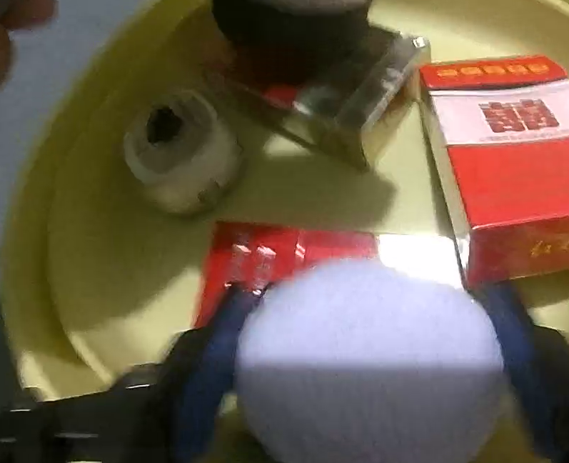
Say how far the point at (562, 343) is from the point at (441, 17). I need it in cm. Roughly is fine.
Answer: 18
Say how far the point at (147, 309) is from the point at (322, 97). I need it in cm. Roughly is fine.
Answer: 11
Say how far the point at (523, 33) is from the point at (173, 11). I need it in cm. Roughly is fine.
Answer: 18
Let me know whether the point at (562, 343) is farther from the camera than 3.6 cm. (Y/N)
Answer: Y.
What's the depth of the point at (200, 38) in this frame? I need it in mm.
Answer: 202
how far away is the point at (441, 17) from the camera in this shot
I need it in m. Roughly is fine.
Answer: 0.20
